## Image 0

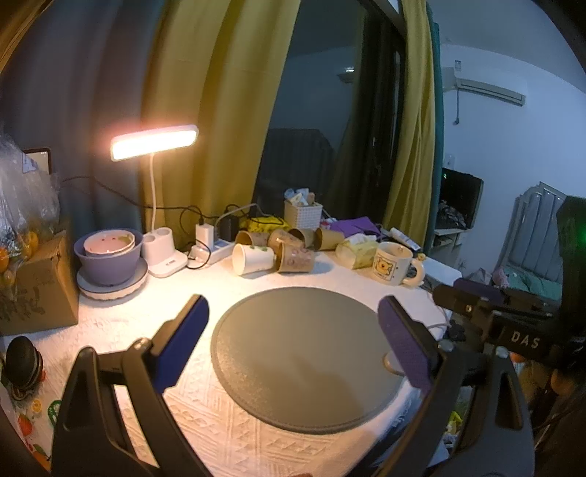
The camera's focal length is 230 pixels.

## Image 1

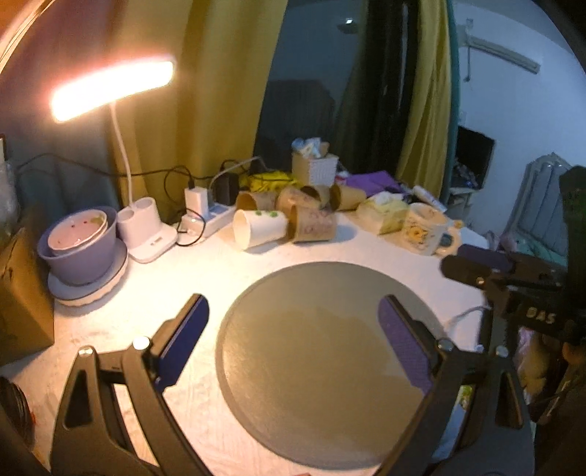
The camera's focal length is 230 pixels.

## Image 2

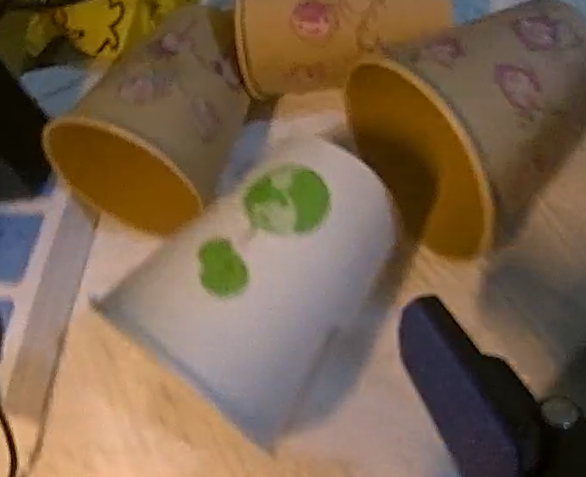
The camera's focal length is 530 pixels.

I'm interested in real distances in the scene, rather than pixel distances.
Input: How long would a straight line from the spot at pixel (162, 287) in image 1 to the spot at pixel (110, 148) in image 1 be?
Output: roughly 24.9 centimeters
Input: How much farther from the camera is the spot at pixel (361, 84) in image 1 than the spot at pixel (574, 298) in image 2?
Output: 82.8 centimeters
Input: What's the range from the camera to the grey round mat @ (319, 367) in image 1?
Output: roughly 22.2 centimeters
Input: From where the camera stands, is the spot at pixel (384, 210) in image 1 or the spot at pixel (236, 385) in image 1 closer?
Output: the spot at pixel (236, 385) in image 1
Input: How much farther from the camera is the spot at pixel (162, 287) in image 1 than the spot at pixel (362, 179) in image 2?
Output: 14.2 centimeters
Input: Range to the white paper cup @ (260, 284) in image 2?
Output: roughly 13.2 centimeters
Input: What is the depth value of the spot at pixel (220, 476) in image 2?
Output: roughly 16.8 centimeters
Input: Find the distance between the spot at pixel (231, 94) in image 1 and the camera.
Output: roughly 37.6 centimeters
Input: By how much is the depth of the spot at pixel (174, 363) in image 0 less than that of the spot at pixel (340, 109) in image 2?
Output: 15.6 centimeters
